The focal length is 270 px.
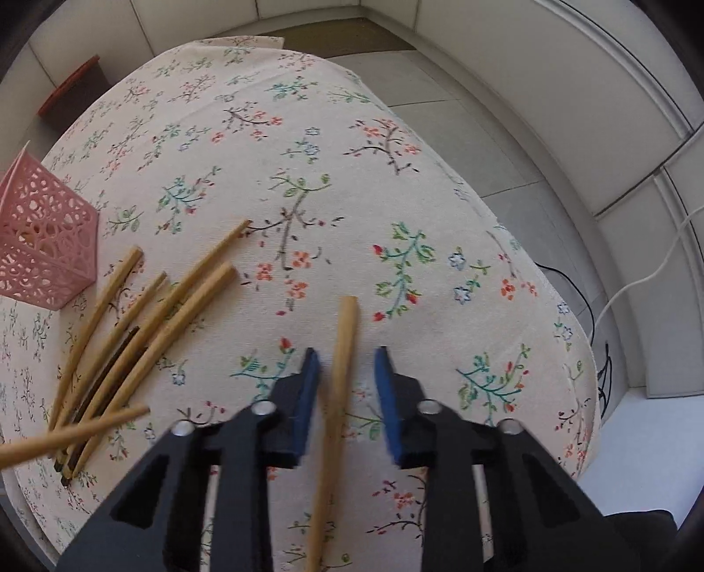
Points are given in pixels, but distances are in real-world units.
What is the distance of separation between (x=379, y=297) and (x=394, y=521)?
0.120 m

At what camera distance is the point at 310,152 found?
0.154 metres

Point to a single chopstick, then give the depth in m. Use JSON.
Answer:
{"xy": [341, 352], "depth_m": 0.122}

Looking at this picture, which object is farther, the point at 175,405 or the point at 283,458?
the point at 175,405

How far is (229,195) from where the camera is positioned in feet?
0.477

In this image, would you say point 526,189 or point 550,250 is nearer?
point 550,250

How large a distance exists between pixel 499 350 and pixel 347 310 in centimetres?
8.3

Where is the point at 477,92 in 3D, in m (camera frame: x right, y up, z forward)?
(0.349, 0.530, 0.516)

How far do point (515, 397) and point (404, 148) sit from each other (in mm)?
163

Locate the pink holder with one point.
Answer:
(44,247)

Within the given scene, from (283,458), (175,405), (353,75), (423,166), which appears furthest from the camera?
(353,75)

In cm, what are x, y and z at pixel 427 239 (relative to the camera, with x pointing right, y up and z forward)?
(4.3, 2.8, 13.9)

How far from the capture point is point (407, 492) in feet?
0.346

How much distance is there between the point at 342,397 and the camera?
117mm

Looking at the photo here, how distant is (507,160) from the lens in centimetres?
48.4

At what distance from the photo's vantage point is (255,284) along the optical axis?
13.2cm

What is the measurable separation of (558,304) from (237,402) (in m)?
0.210

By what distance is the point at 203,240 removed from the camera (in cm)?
13.8

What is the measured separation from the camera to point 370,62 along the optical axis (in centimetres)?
57.4
